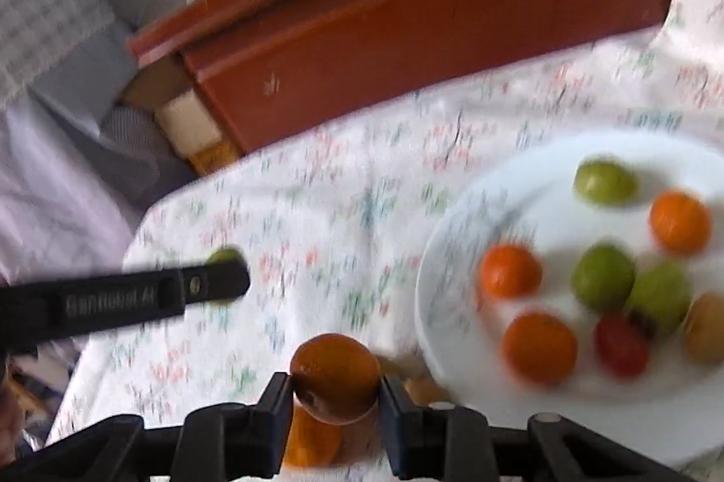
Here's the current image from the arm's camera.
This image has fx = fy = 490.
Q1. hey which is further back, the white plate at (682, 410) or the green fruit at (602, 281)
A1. The green fruit

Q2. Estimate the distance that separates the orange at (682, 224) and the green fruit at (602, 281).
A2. 2 inches

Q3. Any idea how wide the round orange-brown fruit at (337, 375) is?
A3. 1 inch

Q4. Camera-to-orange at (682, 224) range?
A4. 7 inches

